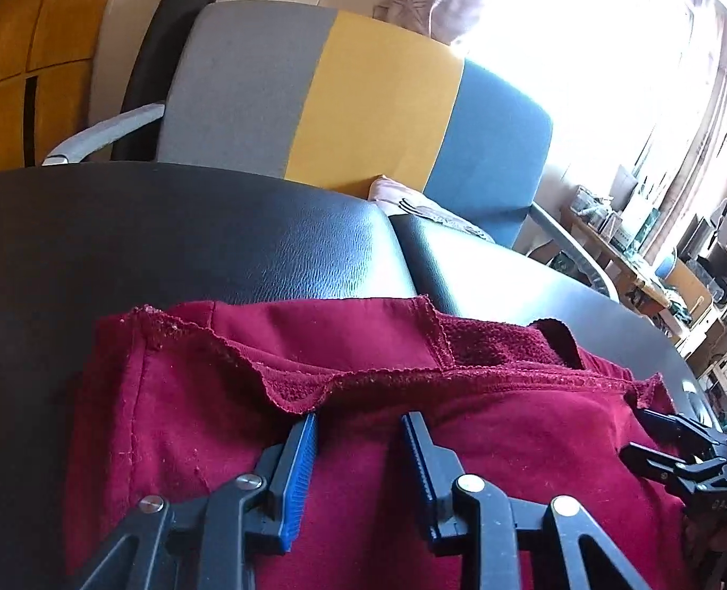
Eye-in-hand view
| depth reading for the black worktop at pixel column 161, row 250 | 20 centimeters |
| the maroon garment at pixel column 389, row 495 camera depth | 10 centimeters |
